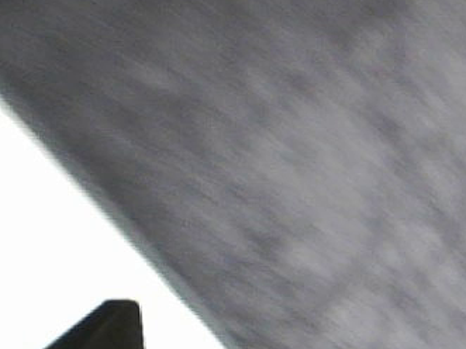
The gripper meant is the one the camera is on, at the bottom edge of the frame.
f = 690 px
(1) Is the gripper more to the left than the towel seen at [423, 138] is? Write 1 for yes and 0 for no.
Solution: 1
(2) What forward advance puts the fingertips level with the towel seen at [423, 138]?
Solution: 148 mm
